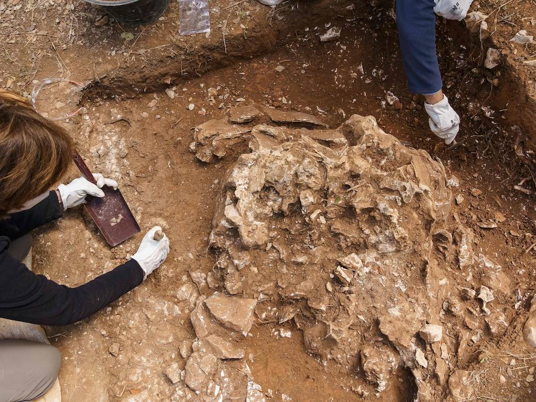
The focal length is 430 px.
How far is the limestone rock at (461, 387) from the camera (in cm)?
195.3
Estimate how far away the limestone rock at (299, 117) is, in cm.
279.5
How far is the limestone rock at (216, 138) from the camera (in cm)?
261.3
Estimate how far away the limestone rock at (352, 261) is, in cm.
211.5
